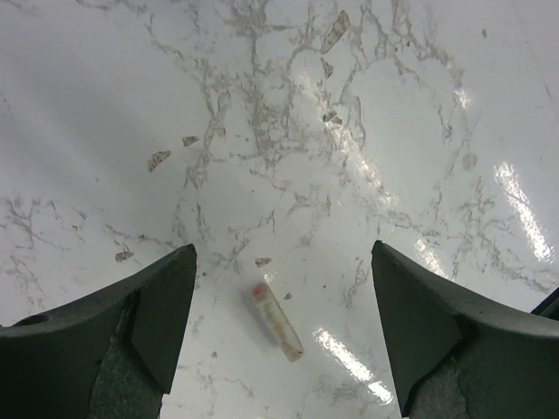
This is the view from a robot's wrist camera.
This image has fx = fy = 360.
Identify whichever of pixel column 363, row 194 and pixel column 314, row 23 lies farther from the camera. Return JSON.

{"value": "pixel column 363, row 194"}

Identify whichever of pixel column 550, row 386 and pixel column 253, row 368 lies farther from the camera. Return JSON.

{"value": "pixel column 253, row 368"}

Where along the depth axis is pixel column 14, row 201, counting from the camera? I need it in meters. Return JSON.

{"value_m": 0.191}

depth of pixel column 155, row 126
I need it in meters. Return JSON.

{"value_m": 0.198}

